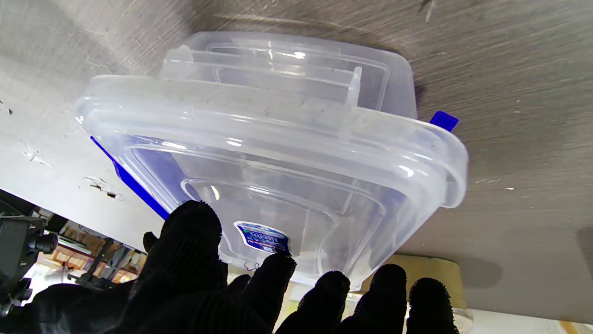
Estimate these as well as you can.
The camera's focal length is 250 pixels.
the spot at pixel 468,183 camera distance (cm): 17.7
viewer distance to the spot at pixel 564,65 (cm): 10.0
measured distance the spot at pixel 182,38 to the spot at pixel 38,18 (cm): 10.0
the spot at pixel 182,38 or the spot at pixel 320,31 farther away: spot at pixel 182,38
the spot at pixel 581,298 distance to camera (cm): 28.1
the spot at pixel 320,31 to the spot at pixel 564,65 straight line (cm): 10.1
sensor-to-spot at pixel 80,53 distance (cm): 17.0
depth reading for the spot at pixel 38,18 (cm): 15.4
